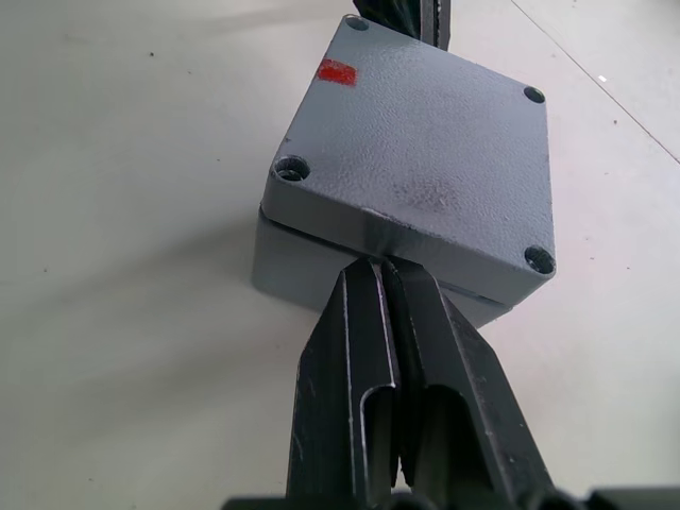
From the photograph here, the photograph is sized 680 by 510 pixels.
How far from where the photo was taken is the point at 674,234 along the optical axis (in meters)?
0.203

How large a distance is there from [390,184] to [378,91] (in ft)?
0.111

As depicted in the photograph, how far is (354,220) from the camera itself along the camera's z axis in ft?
0.300

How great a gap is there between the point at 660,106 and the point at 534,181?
0.240 metres

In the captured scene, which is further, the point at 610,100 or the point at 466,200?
the point at 610,100

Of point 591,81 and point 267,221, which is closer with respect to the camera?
point 267,221

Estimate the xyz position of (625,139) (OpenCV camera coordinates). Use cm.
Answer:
(16.8, -6.6, 24.1)

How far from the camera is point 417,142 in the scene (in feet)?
0.344

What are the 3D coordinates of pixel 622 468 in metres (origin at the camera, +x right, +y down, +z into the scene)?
(0.096, 0.074, 0.140)

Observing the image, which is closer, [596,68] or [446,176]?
[446,176]

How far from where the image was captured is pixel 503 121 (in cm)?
12.0

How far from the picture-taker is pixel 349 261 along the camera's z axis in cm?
10.4

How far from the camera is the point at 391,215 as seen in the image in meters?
0.089

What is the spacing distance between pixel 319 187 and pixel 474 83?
7.1 centimetres

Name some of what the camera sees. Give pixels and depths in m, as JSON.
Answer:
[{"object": "lid", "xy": [425, 159], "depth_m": 0.102}]

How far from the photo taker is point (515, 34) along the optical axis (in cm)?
27.7

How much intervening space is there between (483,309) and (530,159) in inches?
1.73

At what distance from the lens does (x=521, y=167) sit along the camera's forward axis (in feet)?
0.365
